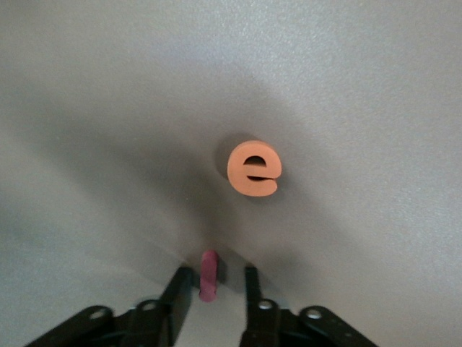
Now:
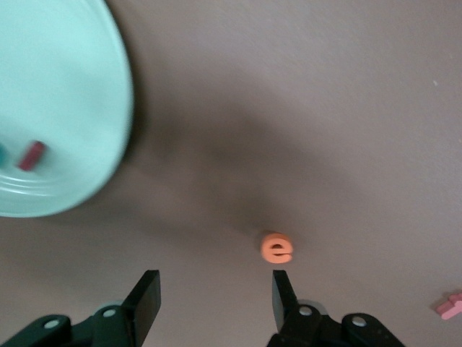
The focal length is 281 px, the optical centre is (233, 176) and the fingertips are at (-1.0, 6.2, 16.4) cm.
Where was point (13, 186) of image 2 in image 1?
out of view
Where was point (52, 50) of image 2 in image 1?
out of view
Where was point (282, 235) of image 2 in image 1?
[265, 143]
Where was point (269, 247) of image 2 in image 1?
[244, 160]
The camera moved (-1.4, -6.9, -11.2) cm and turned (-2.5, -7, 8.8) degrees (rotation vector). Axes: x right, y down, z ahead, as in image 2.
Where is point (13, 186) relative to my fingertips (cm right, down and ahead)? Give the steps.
Match in image 1: out of view, so can't triangulate
Depth ≈ 21.7 cm
Right of the camera ≈ -17.2 cm
Down from the camera ≈ 0.8 cm
From the fingertips = (right, down, depth) − fingertips = (-17.2, 0.8, 21.7) − (-1.0, 6.2, 16.4) = (-16.2, -5.4, 5.3) cm
If I closed now, would that point be between the fingertips? no
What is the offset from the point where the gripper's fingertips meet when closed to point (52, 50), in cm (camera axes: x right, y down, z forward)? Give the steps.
Match in image 1: out of view, so can't triangulate
Depth ≈ 18.9 cm
Right of the camera ≈ -12.3 cm
Down from the camera ≈ -8.6 cm
From the fingertips = (right, down, depth) − fingertips = (-12.3, -8.6, 18.9) − (-1.0, 6.2, 16.4) = (-11.3, -14.8, 2.5) cm
If I closed now, would that point be between the fingertips? no
